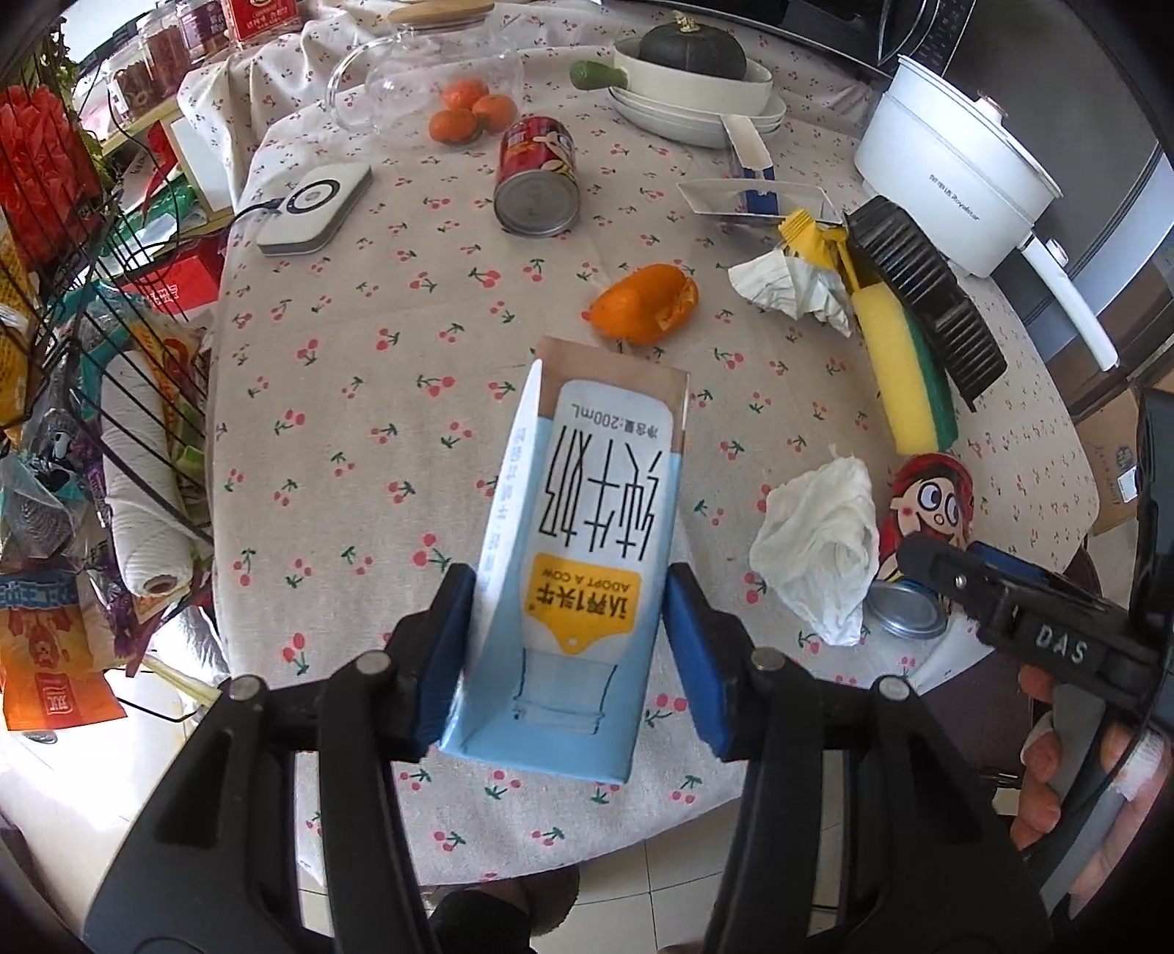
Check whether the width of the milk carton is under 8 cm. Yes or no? Yes
